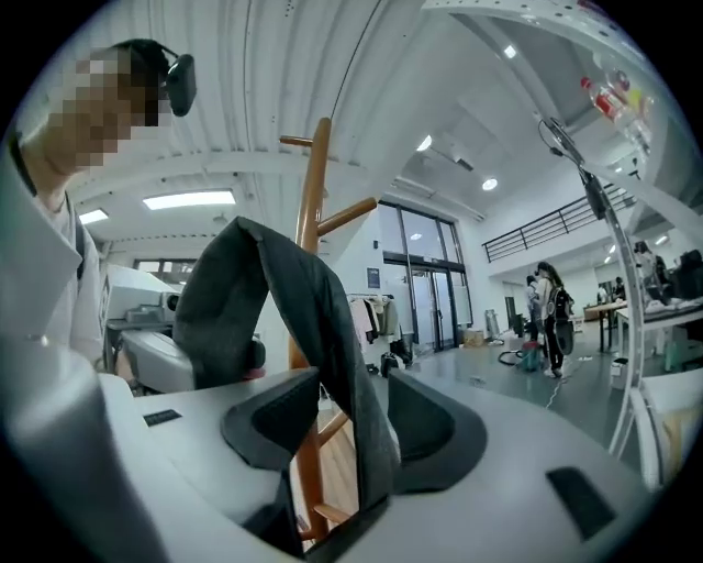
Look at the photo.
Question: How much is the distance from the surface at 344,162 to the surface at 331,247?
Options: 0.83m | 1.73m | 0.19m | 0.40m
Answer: 1.73m

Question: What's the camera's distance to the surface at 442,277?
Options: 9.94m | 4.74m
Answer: 4.74m

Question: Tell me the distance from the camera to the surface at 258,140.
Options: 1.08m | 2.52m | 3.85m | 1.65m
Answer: 1.08m

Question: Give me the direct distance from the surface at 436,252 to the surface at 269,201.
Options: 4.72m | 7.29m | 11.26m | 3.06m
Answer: 4.72m

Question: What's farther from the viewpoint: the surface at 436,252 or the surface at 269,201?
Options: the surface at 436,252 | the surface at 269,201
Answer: the surface at 436,252

